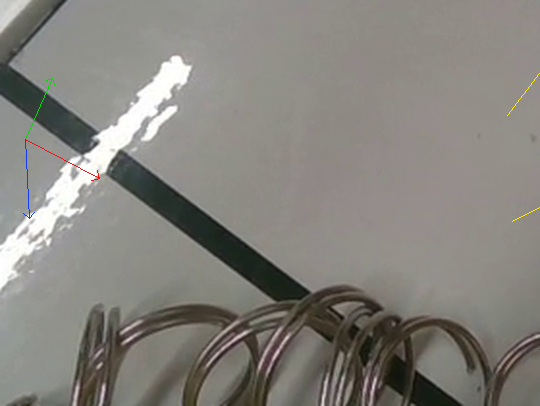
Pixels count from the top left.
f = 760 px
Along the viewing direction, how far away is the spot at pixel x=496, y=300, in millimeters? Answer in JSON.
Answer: {"value_mm": 105}
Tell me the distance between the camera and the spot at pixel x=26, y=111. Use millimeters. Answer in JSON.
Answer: {"value_mm": 111}
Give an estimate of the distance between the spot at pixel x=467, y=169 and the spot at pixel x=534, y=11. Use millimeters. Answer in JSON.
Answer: {"value_mm": 28}
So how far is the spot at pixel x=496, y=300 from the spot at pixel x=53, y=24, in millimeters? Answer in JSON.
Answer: {"value_mm": 74}
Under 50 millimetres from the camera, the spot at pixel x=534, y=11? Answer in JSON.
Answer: {"value": false}
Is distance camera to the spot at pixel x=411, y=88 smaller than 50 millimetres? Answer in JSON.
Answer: {"value": false}
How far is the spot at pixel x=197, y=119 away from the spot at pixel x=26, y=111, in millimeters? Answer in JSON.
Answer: {"value_mm": 23}
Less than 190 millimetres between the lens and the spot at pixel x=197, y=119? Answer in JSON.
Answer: {"value": true}
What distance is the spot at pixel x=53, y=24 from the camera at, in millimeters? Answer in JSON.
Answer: {"value_mm": 113}
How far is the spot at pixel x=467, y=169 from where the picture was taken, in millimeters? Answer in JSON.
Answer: {"value_mm": 109}
